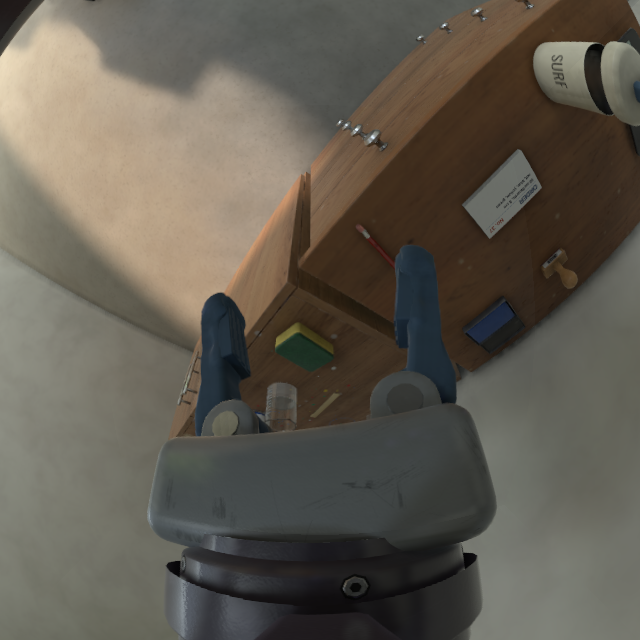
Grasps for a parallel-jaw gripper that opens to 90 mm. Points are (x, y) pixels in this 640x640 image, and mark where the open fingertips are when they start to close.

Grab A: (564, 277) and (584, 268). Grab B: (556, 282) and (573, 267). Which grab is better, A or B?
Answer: B

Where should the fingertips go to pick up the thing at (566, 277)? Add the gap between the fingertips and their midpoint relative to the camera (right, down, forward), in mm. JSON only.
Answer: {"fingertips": [[554, 278], [574, 269]], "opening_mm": 56, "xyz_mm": [438, -82, 346]}

